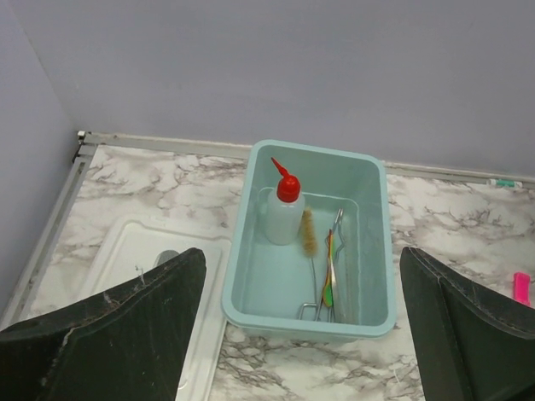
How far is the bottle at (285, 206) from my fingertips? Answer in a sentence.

The distance from the fingertips to the bottle at (285, 206) is 417 mm.

